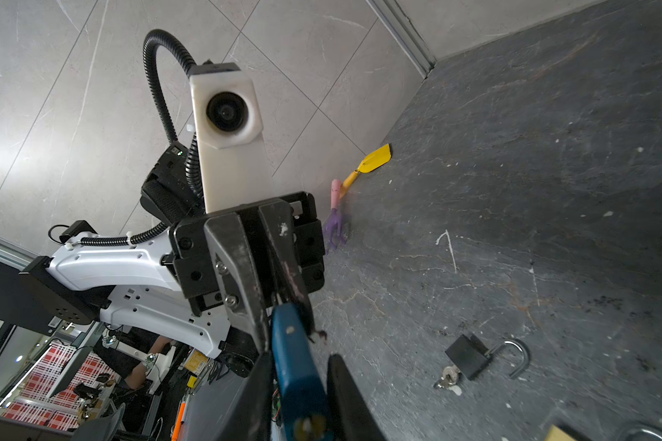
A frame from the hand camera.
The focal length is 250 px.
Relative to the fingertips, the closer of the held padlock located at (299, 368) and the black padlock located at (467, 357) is the held padlock.
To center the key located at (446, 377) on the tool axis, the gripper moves 16.0 centimeters right and 17.2 centimeters down.
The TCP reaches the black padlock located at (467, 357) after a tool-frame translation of 17.6 centimeters right, 14.7 centimeters down and 10.9 centimeters forward.
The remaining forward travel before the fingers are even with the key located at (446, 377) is 10.6 centimeters.
